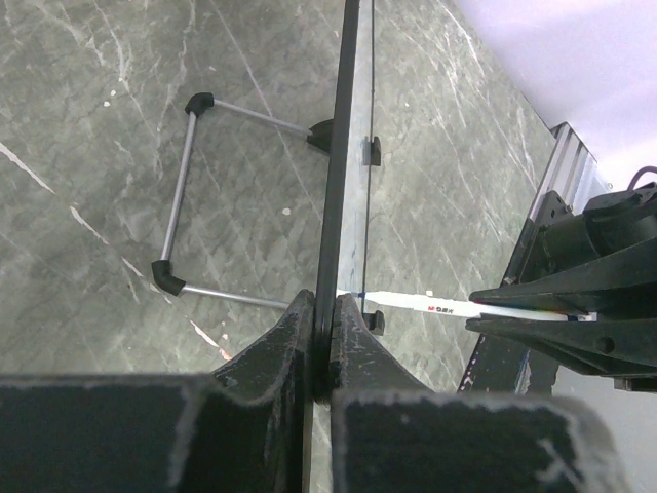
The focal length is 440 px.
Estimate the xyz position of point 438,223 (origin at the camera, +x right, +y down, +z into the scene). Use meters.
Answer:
(0.115, -0.024, 0.458)

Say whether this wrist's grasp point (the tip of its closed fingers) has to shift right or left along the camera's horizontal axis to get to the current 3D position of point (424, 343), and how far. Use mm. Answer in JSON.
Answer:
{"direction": "right", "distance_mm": 86}

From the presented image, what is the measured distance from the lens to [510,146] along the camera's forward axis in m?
0.59

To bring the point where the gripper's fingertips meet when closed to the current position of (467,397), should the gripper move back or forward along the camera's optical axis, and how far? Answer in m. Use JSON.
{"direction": "back", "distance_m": 0.116}

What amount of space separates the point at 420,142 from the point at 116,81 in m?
0.30

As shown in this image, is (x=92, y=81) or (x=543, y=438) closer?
(x=543, y=438)

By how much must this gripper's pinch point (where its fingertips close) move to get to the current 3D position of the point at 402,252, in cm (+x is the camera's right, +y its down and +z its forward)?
(7.1, -1.3, 26.6)

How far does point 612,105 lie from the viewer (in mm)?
663

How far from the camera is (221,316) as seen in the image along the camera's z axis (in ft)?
0.99

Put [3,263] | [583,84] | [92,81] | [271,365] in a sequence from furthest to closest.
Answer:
[583,84] → [92,81] → [3,263] → [271,365]

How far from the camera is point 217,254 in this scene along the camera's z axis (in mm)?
313

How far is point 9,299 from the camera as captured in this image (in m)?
0.24

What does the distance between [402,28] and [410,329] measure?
372 millimetres

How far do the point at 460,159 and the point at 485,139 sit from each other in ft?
0.25

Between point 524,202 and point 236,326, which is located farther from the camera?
point 524,202

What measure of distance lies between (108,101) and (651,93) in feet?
2.33

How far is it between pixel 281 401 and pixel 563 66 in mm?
755

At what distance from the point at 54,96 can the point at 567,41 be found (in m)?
0.66

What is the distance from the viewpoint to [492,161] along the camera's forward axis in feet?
1.82

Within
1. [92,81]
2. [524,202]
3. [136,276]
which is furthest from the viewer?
[524,202]

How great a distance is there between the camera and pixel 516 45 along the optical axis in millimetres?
667

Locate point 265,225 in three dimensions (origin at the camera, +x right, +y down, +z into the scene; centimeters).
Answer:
(-4.8, -1.6, 34.2)

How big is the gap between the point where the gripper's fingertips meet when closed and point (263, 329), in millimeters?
176

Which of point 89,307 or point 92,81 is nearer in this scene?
point 89,307

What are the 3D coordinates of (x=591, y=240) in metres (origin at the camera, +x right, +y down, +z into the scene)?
(0.270, -0.006, 0.441)

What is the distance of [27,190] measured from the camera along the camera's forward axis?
0.859 ft

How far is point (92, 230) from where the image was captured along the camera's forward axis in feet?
0.90
